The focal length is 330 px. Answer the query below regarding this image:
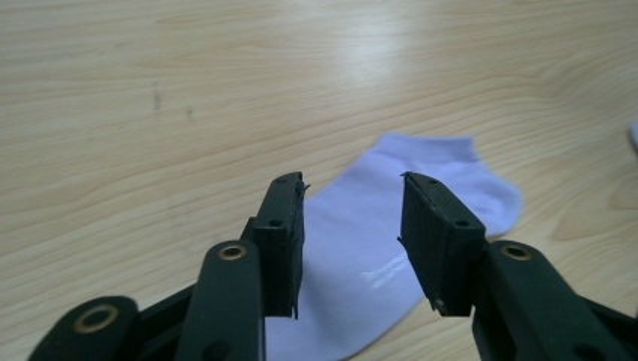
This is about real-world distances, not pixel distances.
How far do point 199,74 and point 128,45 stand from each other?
0.068 metres

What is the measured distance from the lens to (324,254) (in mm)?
172

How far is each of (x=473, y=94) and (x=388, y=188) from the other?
0.130 metres

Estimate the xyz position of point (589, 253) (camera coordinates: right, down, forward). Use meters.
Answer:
(0.160, 0.043, 0.192)

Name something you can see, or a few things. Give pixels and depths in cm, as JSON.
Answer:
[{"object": "sock", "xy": [361, 226], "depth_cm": 18.7}]

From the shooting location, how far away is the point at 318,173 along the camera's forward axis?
208 mm

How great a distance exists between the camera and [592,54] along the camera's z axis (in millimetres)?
308

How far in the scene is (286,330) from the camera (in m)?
0.152

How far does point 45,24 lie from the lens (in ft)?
0.878

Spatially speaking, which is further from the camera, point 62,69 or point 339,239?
point 62,69

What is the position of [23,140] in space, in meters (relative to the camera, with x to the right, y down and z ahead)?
(-0.186, -0.025, 0.204)

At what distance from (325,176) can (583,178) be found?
17.9cm

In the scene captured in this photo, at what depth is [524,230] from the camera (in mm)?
197

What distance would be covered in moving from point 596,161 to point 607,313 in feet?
0.755

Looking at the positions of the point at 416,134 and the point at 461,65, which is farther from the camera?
the point at 461,65

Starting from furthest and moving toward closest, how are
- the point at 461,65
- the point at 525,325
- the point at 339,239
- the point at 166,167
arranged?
the point at 461,65 → the point at 166,167 → the point at 339,239 → the point at 525,325

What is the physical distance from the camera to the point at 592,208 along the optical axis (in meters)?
0.210

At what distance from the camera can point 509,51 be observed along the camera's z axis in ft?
0.985
